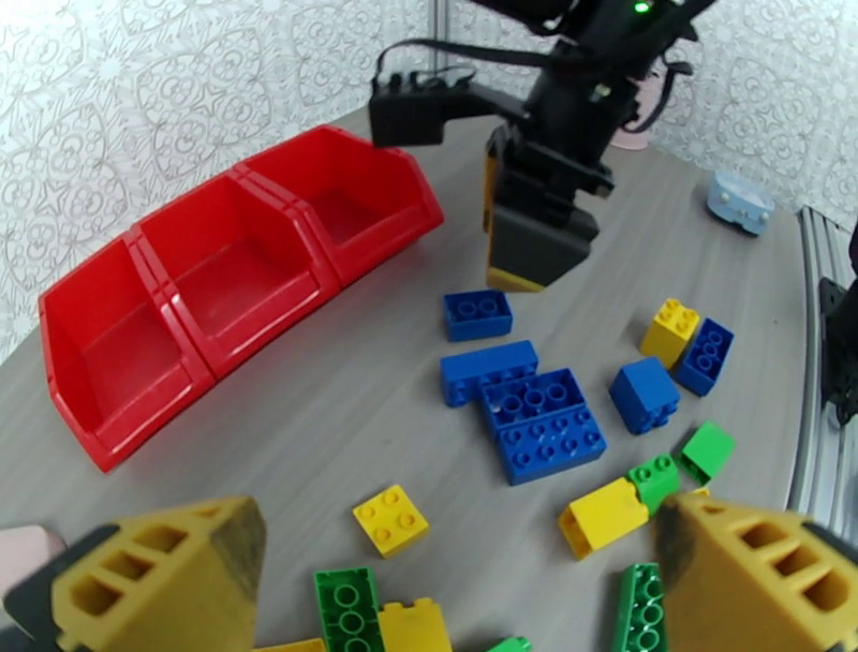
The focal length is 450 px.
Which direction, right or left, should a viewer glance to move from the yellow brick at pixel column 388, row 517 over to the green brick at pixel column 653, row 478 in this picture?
right
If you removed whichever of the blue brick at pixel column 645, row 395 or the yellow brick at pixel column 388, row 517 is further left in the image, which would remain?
the blue brick
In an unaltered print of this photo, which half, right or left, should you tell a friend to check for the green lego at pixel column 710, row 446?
right
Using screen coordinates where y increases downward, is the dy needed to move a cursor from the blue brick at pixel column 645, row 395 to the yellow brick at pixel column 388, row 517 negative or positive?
positive
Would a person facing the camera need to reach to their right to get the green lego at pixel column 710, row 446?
no
